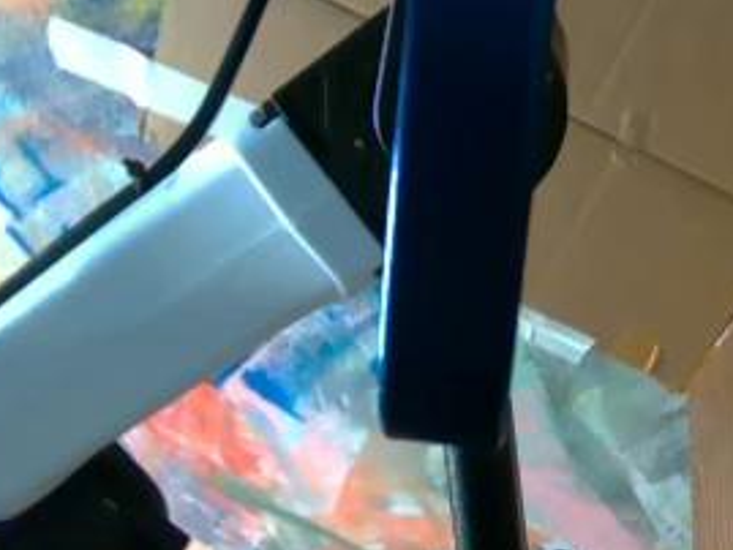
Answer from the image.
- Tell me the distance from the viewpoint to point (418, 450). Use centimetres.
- 104cm
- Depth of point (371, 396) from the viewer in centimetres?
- 102cm
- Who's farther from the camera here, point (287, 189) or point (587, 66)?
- Point (587, 66)
